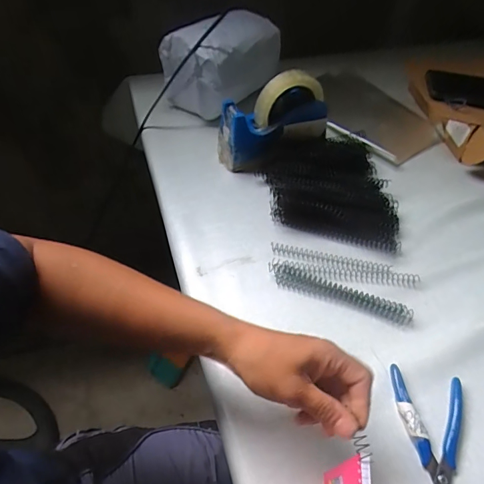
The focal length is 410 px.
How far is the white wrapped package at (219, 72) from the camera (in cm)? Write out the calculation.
Endpoints: (158, 53), (280, 53)
Physical span: about 20.5 cm
Span in pixels = 280 - 158 = 122 px
Distance = focal length * physical span / span in pixels = 410 * 20.5 / 122 = 68.9 cm
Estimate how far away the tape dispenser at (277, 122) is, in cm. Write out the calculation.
Endpoints: (218, 147), (323, 93)
Physical span: about 17.3 cm
Span in pixels = sqrt((323 - 218)^2 + (147 - 93)^2) = 118 px
Distance = focal length * physical span / span in pixels = 410 * 17.3 / 118 = 60.1 cm
